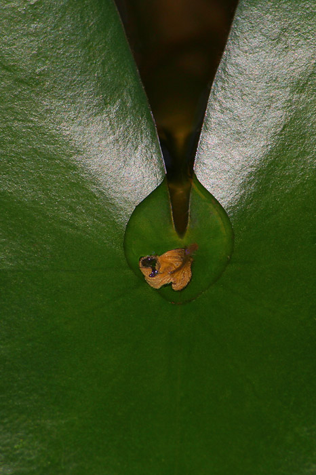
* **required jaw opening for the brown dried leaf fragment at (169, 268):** 0.4 inches.
